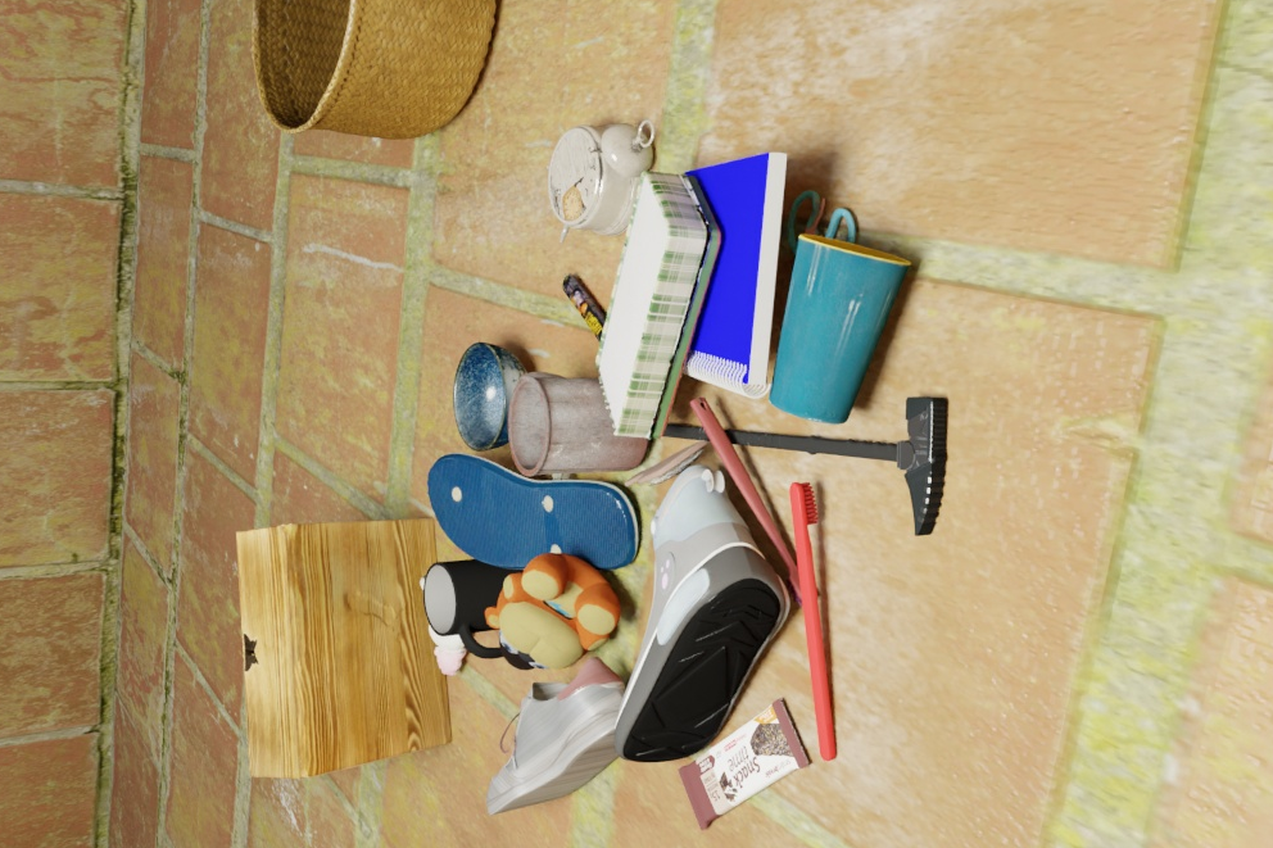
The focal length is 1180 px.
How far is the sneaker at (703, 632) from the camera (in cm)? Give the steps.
Edge pixels: (716, 469), (665, 761)
Real size across the view ≈ 25.0 cm
Size in pixels = sqrt((716 - 665)^2 + (761 - 469)^2) = 296 px
Distance from the camera = focal length * real size / size in pixels = 1180 * 25.0 / 296 = 99.7 cm
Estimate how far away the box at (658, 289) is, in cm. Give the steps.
Edge pixels: (687, 177), (624, 438)
Real size across the view ≈ 22.3 cm
Size in pixels = sqrt((687 - 624)^2 + (438 - 177)^2) = 268 px
Distance from the camera = focal length * real size / size in pixels = 1180 * 22.3 / 268 = 98.2 cm
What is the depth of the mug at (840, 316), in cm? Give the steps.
Edge pixels: (855, 244), (803, 418)
Real size across the view ≈ 12.9 cm
Size in pixels = sqrt((855 - 803)^2 + (418 - 244)^2) = 182 px
Distance from the camera = focal length * real size / size in pixels = 1180 * 12.9 / 182 = 83.6 cm
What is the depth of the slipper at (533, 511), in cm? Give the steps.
Edge pixels: (428, 498), (640, 540)
Real size across the view ≈ 21.9 cm
Size in pixels = sqrt((640 - 428)^2 + (540 - 498)^2) = 216 px
Distance from the camera = focal length * real size / size in pixels = 1180 * 21.9 / 216 = 119.6 cm
